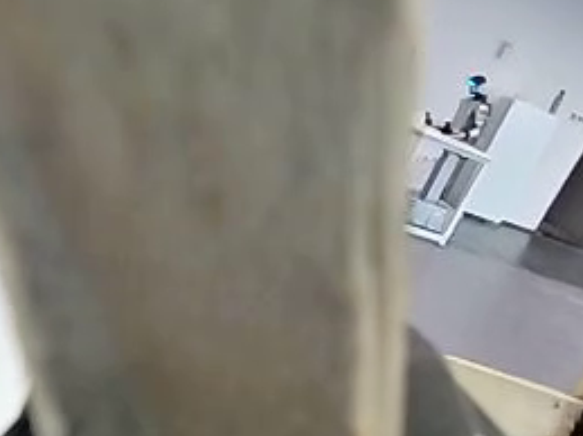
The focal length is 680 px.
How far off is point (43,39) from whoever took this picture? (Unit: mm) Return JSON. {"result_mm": 47}
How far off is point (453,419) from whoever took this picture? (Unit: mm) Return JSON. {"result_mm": 64}
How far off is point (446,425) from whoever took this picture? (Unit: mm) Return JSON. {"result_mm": 63}
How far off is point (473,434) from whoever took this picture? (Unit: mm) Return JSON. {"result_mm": 63}
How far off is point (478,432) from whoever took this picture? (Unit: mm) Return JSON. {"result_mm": 63}
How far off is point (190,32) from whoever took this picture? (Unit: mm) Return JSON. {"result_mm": 48}
